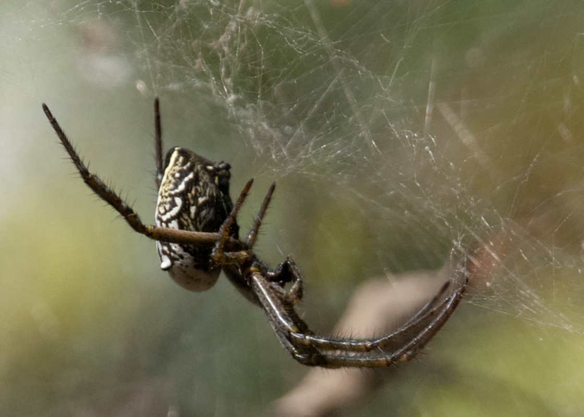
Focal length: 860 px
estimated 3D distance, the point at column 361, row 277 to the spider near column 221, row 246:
2 centimetres
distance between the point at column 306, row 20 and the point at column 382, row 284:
3 centimetres
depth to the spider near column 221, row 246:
8 centimetres
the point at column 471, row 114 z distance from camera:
9 centimetres
